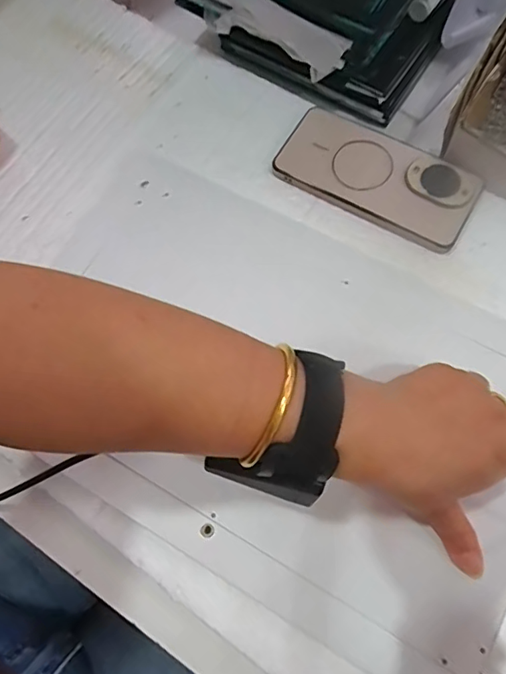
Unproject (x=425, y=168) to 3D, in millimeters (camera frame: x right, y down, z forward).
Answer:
(142, -139, 414)

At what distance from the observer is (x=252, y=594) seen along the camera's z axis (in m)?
0.33

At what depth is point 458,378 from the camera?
303 mm

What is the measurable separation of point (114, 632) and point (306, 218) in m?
0.37

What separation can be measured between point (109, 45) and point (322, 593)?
51.3cm

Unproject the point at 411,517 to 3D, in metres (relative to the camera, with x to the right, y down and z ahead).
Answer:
(0.104, 0.119, 0.331)

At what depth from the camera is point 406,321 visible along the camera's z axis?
37.7 cm

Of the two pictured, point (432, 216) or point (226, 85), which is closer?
point (432, 216)

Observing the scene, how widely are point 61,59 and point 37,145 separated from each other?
9.9 centimetres

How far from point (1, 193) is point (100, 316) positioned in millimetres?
297

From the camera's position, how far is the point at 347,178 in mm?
423

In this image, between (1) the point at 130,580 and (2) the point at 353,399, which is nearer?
(2) the point at 353,399

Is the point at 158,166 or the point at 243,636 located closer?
the point at 243,636

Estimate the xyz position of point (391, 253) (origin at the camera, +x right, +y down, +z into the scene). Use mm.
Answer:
(111, -68, 404)

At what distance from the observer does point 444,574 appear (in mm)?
315

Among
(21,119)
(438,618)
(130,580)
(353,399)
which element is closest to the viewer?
(353,399)

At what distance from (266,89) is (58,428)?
1.230 feet

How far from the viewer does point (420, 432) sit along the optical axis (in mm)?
257

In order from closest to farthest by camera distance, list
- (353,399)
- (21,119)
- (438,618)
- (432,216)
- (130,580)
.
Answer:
(353,399) < (438,618) < (130,580) < (432,216) < (21,119)

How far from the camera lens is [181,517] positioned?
337 millimetres

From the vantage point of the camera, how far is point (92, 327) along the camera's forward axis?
20.6 cm

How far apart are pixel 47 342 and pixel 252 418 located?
0.304ft

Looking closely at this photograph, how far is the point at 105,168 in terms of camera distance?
1.461 ft
